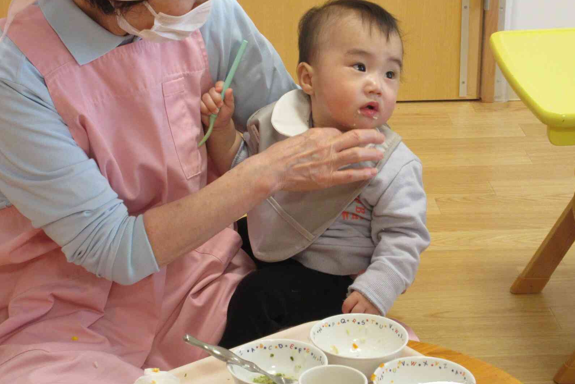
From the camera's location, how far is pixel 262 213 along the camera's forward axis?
1.58 meters

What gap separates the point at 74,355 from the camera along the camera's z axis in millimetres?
1389

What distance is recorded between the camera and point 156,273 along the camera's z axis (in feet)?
4.86

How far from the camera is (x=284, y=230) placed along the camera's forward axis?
1.55 metres

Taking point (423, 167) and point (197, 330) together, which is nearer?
point (197, 330)

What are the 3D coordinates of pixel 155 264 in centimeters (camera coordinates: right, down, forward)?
(-21, 12, 130)

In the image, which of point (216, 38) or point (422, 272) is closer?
point (216, 38)

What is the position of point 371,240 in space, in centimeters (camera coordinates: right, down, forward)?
(16, 9, 152)

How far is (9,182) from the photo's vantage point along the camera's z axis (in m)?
1.31

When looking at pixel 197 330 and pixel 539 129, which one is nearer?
pixel 197 330

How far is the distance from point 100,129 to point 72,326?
361 millimetres

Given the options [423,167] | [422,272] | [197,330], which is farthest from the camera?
[423,167]

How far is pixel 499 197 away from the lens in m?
2.49

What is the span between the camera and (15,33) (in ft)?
4.26

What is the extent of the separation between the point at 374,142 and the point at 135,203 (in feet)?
1.43

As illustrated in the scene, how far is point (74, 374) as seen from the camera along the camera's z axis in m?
1.36

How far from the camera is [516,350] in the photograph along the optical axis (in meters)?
1.83

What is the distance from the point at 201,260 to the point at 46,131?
418 mm

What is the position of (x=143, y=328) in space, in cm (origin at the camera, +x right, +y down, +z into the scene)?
(-26, 25, 148)

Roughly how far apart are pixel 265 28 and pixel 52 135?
1.99 meters

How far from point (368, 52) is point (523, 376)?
0.81 metres

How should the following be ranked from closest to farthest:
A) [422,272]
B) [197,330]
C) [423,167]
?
[197,330]
[422,272]
[423,167]

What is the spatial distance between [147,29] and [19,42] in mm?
209
